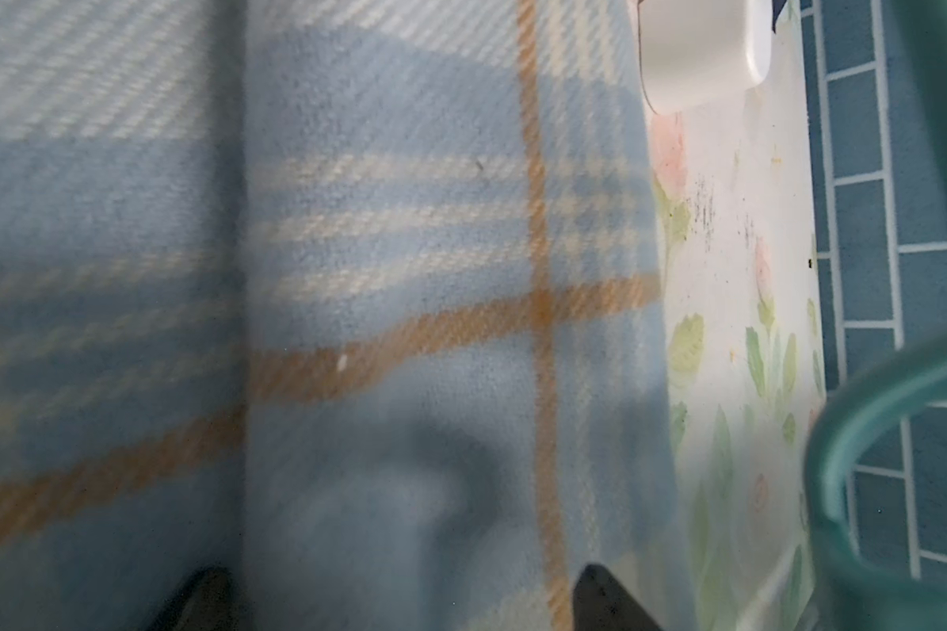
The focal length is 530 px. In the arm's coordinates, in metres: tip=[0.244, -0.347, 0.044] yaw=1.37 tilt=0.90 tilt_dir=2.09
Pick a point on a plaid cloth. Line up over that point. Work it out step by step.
Plaid cloth: pixel (155, 228)
Spot straight below the gripper: (349, 550)
Offset right in the image ~ -0.040 m
Offset up in the image ~ 0.055 m
Image right, in the arm's axes = (cos(yaw), sin(yaw)) = (cos(1.37), sin(1.37)) = (0.199, 0.980)
Image up, in the arm's axes = (-sin(yaw), cos(yaw)) = (-0.980, 0.199)
Move = offset right * image right + offset up * image up = -0.040 * (0.199, 0.980) + 0.055 * (-0.980, 0.199) = (-0.062, -0.028) m
Goal = tip + move = (0.244, -0.347) + (-0.062, -0.028) = (0.182, -0.375) m
Distance to move = sqrt((-0.062)**2 + (-0.028)**2) = 0.068 m
Already lined up (within 0.02 m)? 0.068 >= 0.02, so no
